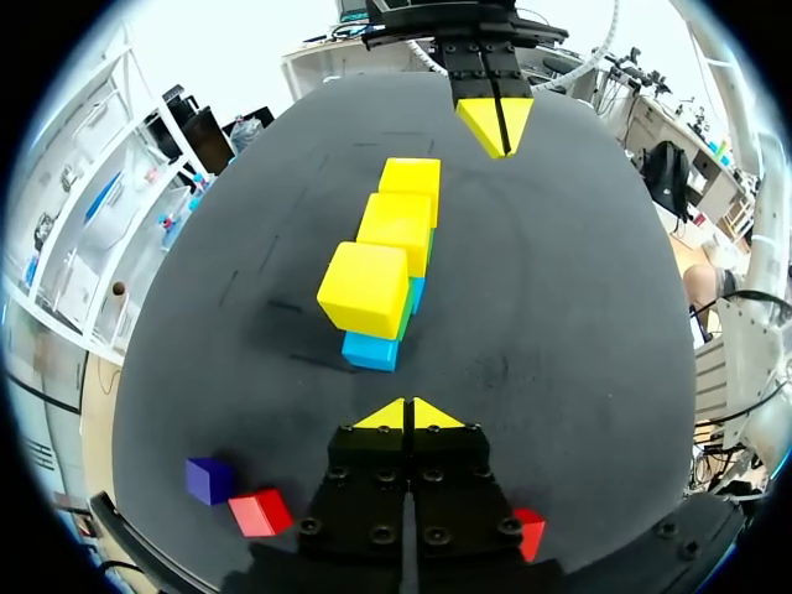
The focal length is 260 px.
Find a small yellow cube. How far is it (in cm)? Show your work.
Position in the image: (397, 219)
Opposite edges: (359, 231), (429, 236)
Apparent span = √((429 − 359)² + (236 − 231)²) = 70 px
Physical span ≈ 3.1 cm
Depth = focal length × physical span ÷ apparent span = 260 × 3.1 ÷ 70 = 11.5 cm
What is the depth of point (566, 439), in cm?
14.0
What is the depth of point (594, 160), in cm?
27.1
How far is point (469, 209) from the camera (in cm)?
23.0
